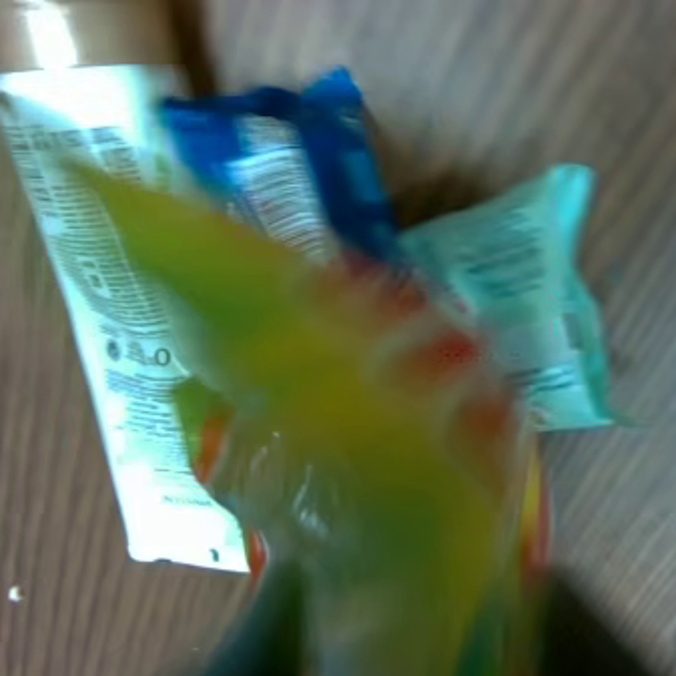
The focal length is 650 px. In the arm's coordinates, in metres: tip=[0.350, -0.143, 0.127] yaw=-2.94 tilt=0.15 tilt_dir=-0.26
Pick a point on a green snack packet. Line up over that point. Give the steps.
Green snack packet: at (494, 253)
Spot straight below the gripper: (472, 355)
Gap right in the image: about 0.005 m
Gap up in the image: about 0.029 m
Image right, in the arm's axes = (cos(yaw), sin(yaw)) = (cos(-2.94), sin(-2.94)) = (-0.980, -0.200)
Image up, in the arm's axes = (-sin(yaw), cos(yaw)) = (0.200, -0.980)
Move = gap right * image right + gap up * image up = 0.005 * (-0.980, -0.200) + 0.029 * (0.200, -0.980) = (0.001, -0.029) m
Goal = tip + move = (0.350, -0.143) + (0.001, -0.029) = (0.351, -0.172) m
Distance to move = sqrt(0.001^2 + (-0.029)^2) = 0.029 m
Lined up before moving (within 0.02 m)? 0.029 >= 0.02, so no
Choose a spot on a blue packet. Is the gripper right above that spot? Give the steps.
Blue packet: at (271, 141)
Spot straight below the gripper: (472, 355)
Gap right in the image: about -0.054 m
Gap up in the image: about 0.059 m
Image right, in the arm's axes = (cos(yaw), sin(yaw)) = (cos(-2.94), sin(-2.94)) = (-0.980, -0.200)
Image up, in the arm's axes = (-sin(yaw), cos(yaw)) = (0.200, -0.980)
Move = gap right * image right + gap up * image up = -0.054 * (-0.980, -0.200) + 0.059 * (0.200, -0.980) = (0.065, -0.047) m
Goal = tip + move = (0.350, -0.143) + (0.065, -0.047) = (0.415, -0.190) m
Distance to move = sqrt(0.065^2 + (-0.047)^2) = 0.080 m
Lined up (within 0.02 m)? 0.080 >= 0.02, so no
